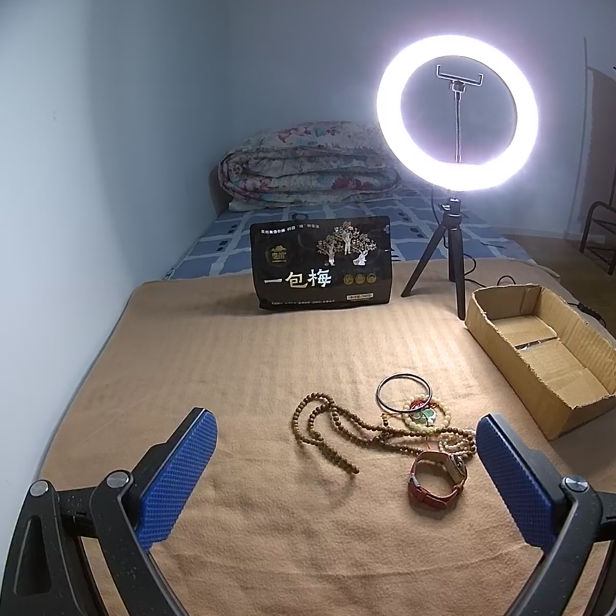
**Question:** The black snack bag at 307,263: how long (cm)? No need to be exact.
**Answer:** About 24 centimetres.

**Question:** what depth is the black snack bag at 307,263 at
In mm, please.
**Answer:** Looks like 527 millimetres.

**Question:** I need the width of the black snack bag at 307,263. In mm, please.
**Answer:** About 152 millimetres, judging by the image.

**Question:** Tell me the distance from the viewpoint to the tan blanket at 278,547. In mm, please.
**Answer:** Roughly 236 millimetres.

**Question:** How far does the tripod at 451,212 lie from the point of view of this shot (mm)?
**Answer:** Estimated at 493 millimetres.

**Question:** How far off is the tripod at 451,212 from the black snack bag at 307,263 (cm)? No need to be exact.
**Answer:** 26 centimetres

